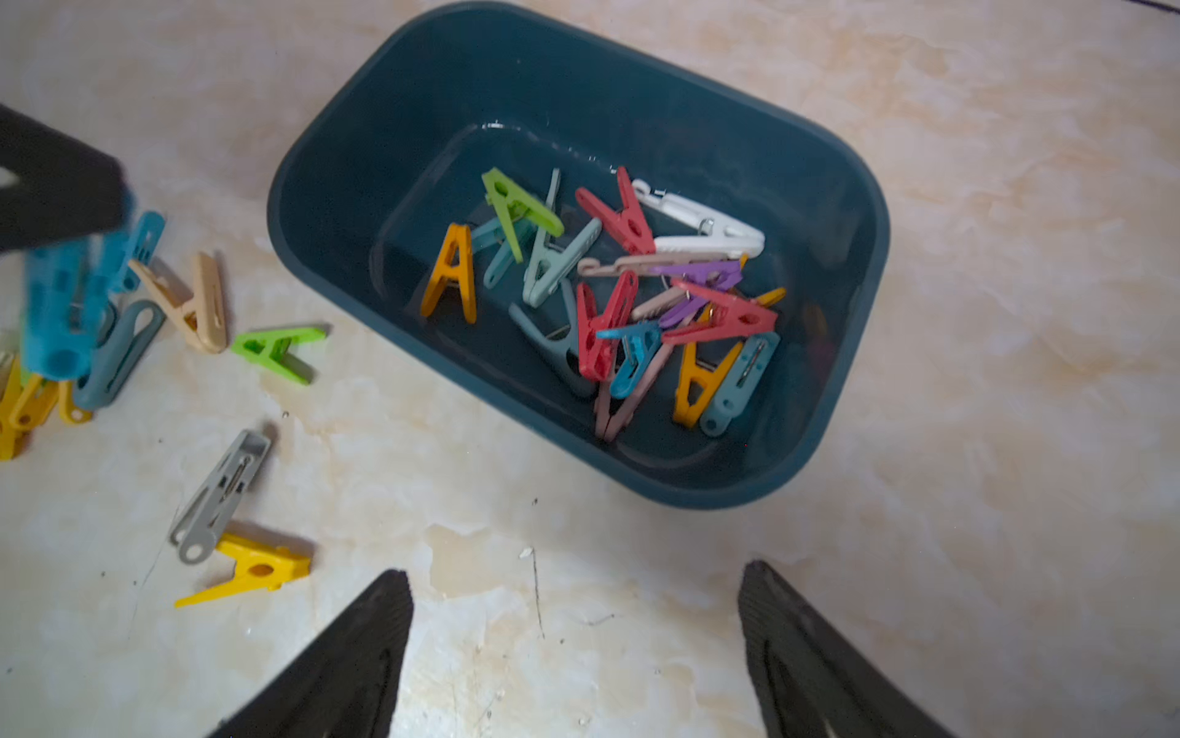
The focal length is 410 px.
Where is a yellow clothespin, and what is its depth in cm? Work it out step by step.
Location: (268, 567)
Edges: (234, 535), (244, 591)
Apparent span = √((244 - 234)² + (591 - 535)²) = 57 px
Physical span ≈ 2.5 cm
Depth = focal length × physical span / apparent span = 410 × 2.5 / 57 = 18.0 cm
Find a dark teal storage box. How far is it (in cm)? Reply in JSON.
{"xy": [489, 85], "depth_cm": 24.1}
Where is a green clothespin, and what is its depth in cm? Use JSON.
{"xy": [260, 347], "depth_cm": 22.9}
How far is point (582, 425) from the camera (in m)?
0.207
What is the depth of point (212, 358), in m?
0.230
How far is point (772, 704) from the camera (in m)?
0.084
